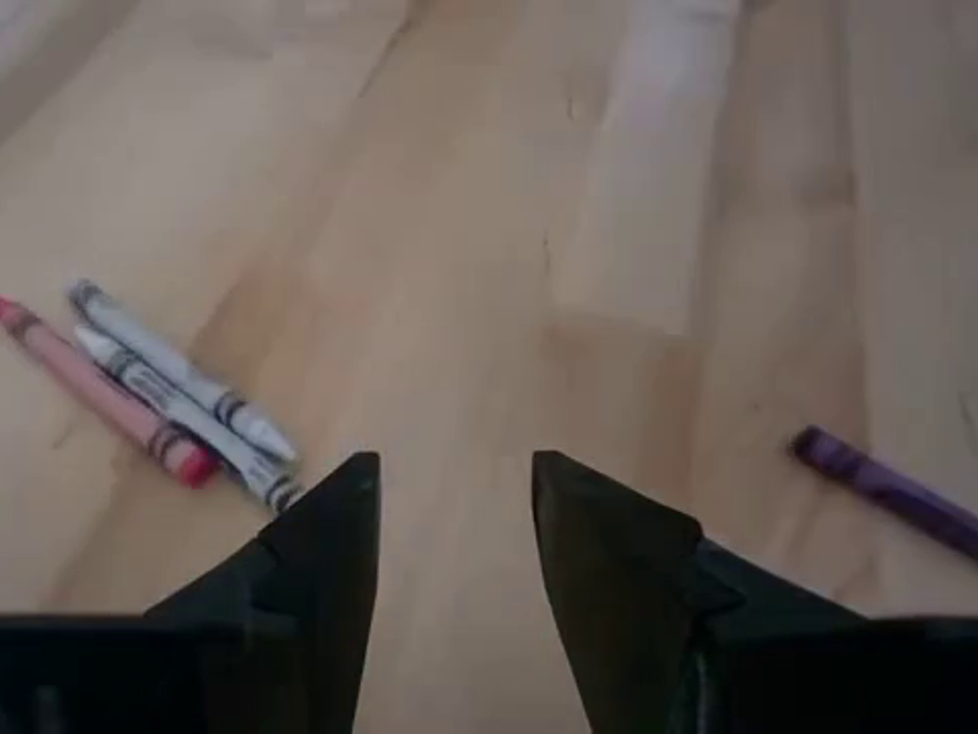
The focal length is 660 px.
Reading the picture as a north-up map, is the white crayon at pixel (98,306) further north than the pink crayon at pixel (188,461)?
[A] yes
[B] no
A
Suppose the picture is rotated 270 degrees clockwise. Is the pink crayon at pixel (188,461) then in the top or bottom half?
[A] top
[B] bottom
B
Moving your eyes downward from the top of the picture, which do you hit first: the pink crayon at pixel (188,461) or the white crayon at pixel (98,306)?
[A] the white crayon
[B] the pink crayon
A
